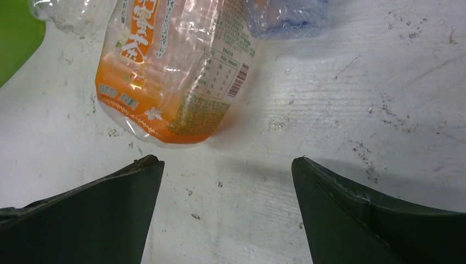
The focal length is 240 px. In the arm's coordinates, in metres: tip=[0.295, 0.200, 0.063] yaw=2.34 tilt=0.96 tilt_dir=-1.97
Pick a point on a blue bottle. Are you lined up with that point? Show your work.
Blue bottle: pixel (286, 14)
Going straight down, the gripper lands at: (260, 152)
Error right in the picture ≈ 0.035 m
Error up in the picture ≈ 0.088 m
Picture right, in the arm's axes = (cos(yaw), sin(yaw)) = (cos(2.34), sin(2.34)) = (-0.696, 0.718)
Picture up, in the arm's axes = (-sin(yaw), cos(yaw)) = (-0.718, -0.696)
Move = error right × picture right + error up × picture up = 0.035 × (-0.696, 0.718) + 0.088 × (-0.718, -0.696) = (-0.088, -0.036) m
New position = tip + move = (0.295, 0.200) + (-0.088, -0.036) = (0.207, 0.164) m
Length of the move = √((-0.088)² + (-0.036)²) = 0.095 m
Lined up (within 0.02 m)? 0.095 ≥ 0.02, so no
